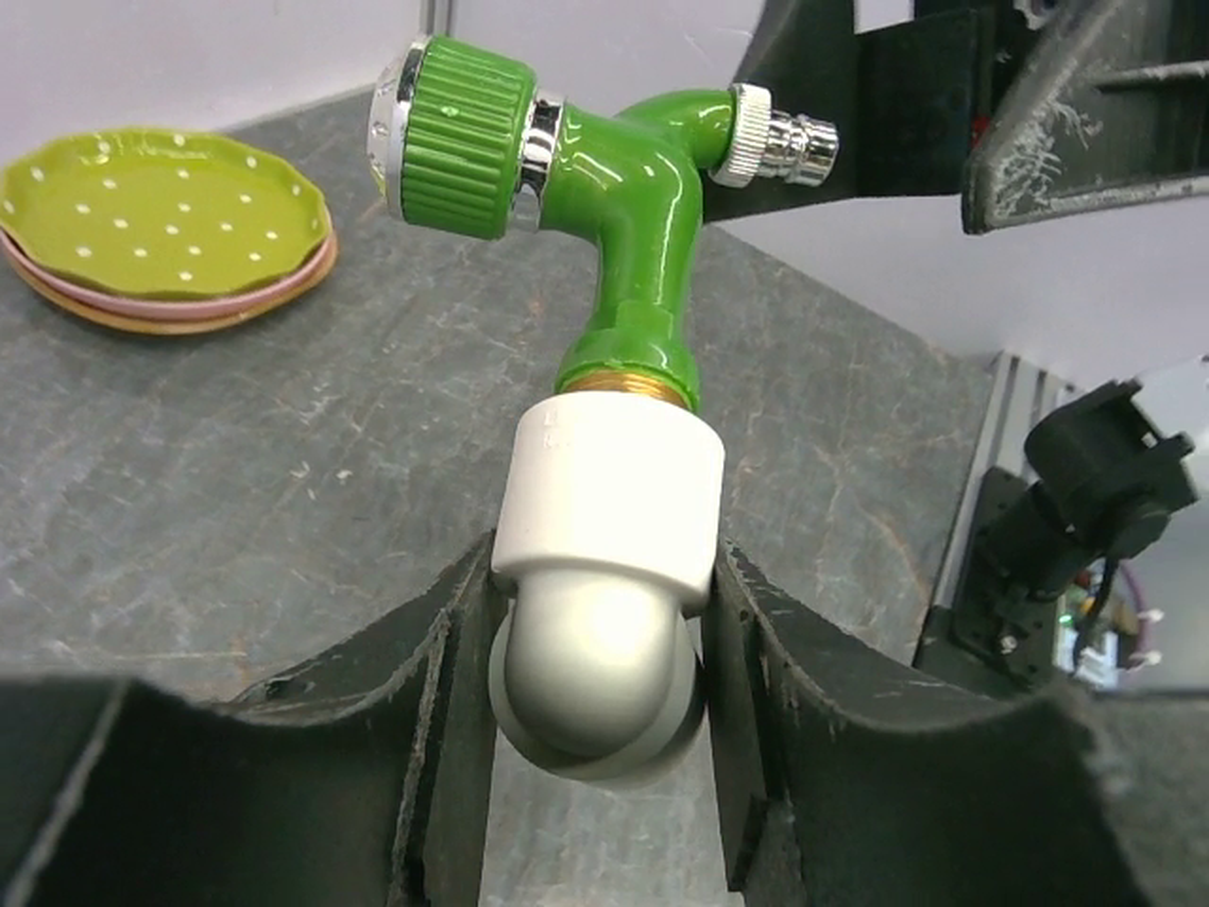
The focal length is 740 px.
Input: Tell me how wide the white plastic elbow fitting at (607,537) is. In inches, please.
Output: 1.2 inches
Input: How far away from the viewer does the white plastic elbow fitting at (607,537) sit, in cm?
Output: 11.0 centimeters
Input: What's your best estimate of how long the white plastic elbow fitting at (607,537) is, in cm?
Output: 6.0 centimeters
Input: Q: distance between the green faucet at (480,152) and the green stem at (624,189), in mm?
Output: 30 millimeters
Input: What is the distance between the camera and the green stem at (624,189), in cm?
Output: 15.2 centimeters
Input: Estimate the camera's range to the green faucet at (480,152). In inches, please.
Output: 5.7 inches
